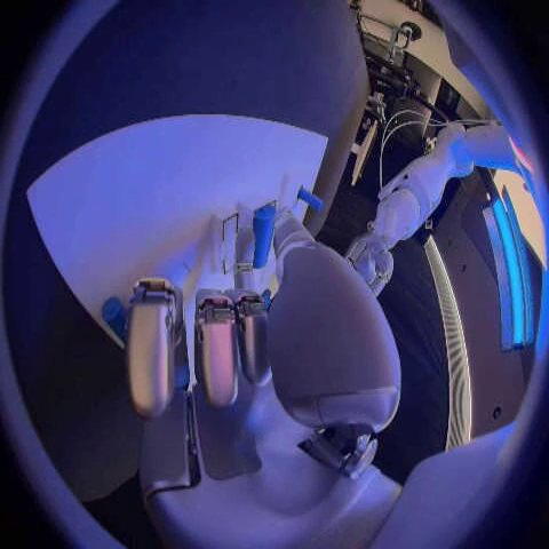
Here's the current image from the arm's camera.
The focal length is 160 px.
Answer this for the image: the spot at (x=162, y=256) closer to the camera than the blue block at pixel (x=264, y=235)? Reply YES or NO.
YES
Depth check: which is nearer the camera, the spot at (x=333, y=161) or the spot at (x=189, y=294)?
The spot at (x=189, y=294)
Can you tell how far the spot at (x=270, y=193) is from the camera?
187 millimetres
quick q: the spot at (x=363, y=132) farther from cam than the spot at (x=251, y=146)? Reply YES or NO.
YES
